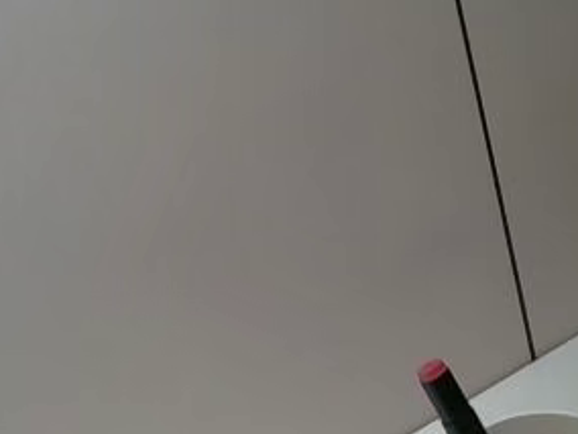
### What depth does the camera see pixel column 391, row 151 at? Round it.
Roughly 53 cm from the viewpoint.

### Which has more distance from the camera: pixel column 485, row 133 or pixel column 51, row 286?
Pixel column 485, row 133 is further.

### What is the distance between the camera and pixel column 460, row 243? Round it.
Around 57 cm.

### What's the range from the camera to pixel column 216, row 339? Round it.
The depth is 50 cm.

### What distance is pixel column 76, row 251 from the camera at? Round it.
I'd estimate 46 cm.

